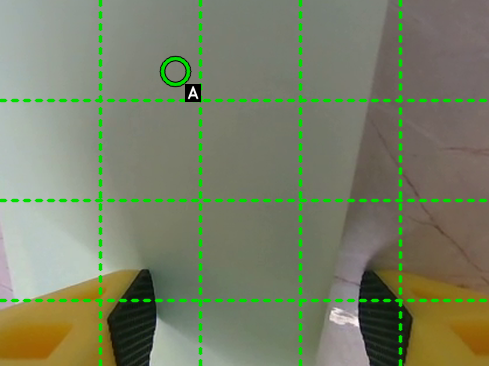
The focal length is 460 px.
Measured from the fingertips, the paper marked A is 4.7 cm away.
